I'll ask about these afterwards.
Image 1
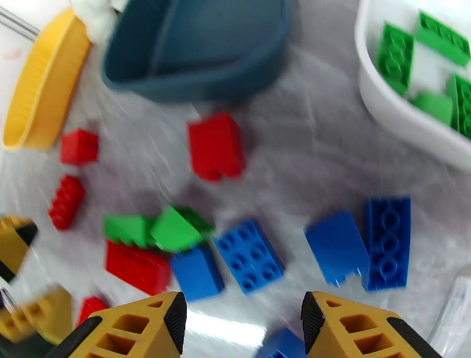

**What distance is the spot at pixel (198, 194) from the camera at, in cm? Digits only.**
20.2

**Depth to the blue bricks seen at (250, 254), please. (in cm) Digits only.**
16.4

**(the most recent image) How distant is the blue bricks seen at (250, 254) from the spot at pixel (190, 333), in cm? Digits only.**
10.7

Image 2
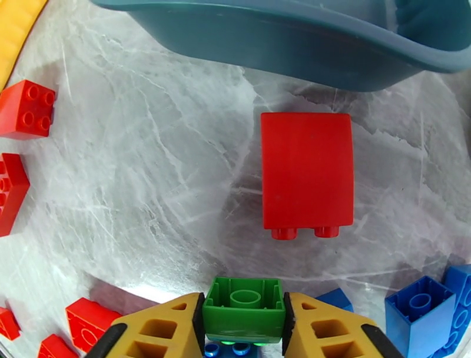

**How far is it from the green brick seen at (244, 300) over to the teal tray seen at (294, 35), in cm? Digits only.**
9.6

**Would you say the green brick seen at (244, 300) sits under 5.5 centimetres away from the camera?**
No

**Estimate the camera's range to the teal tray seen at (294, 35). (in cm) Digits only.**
5.8

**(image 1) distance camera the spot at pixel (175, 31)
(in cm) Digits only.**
22.9

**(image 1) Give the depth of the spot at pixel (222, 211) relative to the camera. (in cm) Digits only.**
19.5

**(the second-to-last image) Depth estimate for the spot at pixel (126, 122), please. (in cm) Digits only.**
23.5

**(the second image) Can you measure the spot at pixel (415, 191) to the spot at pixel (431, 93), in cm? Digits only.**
6.0

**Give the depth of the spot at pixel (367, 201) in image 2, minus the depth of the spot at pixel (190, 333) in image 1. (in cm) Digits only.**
-8.2

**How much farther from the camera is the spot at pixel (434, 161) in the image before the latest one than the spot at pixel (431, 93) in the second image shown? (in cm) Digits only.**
4.9

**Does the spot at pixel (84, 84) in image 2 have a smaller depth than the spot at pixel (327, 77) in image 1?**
Yes

